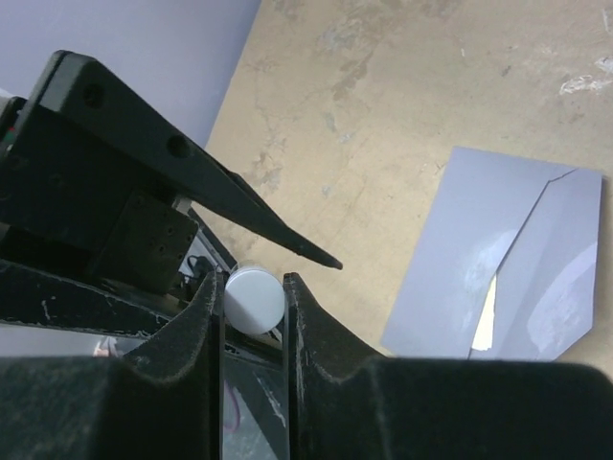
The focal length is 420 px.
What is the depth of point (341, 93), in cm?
54.2
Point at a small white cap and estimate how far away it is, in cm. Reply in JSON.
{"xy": [254, 289], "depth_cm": 12.7}
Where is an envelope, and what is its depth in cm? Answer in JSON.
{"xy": [510, 232], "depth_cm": 36.3}
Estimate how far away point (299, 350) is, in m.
0.101
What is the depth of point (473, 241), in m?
0.387
